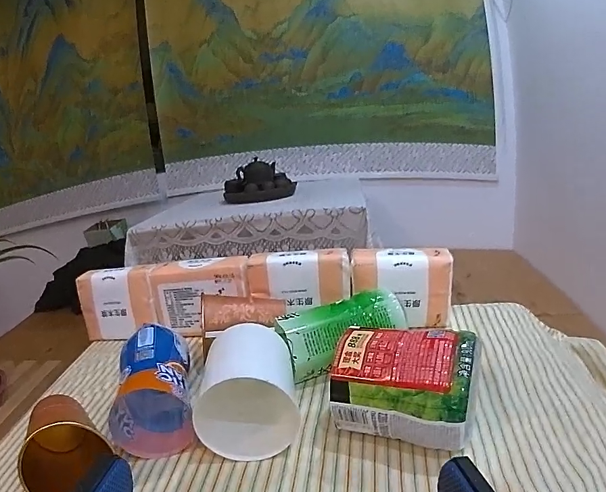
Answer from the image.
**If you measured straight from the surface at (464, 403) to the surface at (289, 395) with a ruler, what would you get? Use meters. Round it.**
Roughly 0.12 m.

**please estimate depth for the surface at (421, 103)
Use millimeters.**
Its depth is about 1685 mm.

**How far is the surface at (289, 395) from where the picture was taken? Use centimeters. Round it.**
It's roughly 27 cm from the lens.

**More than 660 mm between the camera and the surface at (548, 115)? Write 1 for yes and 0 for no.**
1

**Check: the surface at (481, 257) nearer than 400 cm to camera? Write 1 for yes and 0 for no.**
1

